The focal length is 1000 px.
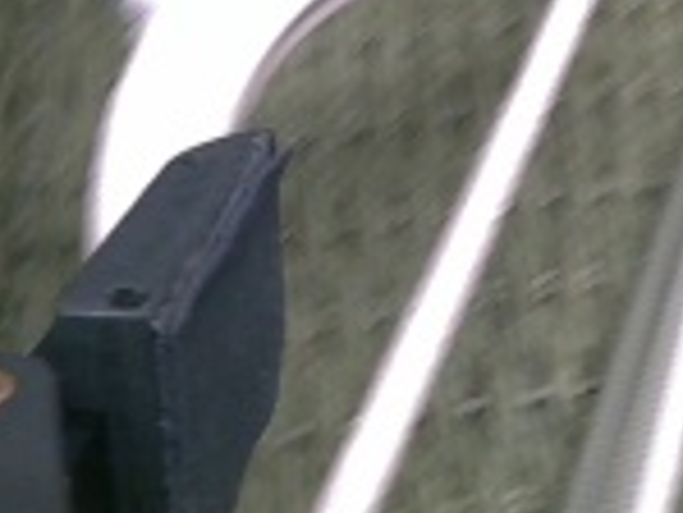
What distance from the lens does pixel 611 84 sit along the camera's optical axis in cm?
25.2

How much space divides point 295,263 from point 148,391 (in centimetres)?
16.6

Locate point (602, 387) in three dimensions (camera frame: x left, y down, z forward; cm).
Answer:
(-5.9, 2.9, 22.4)

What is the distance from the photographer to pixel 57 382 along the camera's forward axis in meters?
0.072

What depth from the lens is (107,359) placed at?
73mm

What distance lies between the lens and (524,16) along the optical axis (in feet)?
0.858

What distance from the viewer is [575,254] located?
236 mm

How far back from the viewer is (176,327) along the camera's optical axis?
0.072 meters

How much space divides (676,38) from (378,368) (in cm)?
12.0

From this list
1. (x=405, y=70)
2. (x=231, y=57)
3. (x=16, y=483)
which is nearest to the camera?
(x=16, y=483)

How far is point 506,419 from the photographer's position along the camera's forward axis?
0.223m

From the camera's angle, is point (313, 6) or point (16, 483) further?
point (313, 6)

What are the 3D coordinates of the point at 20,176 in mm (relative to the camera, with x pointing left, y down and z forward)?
(77, -20, 250)

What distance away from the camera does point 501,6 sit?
0.263 meters

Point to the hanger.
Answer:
(226,29)

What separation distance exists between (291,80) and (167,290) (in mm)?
189

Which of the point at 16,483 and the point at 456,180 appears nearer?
the point at 16,483
